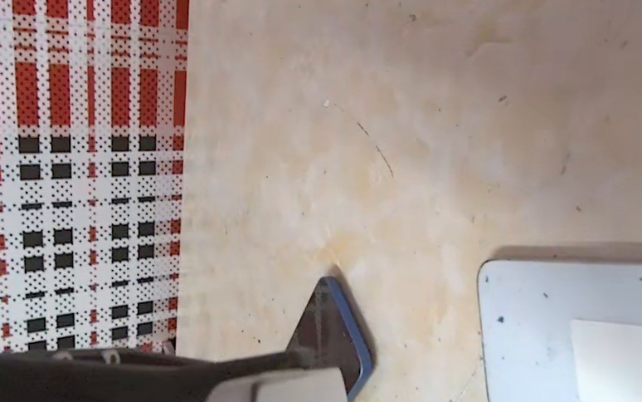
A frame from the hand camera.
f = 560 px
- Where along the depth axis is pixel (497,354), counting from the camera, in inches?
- about 10.0 inches
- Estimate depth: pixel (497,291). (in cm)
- about 25.3 centimeters
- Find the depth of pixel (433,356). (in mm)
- about 304 millimeters
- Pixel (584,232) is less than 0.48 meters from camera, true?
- yes
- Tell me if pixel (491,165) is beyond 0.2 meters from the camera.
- yes
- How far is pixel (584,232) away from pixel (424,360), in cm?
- about 12.2 centimeters
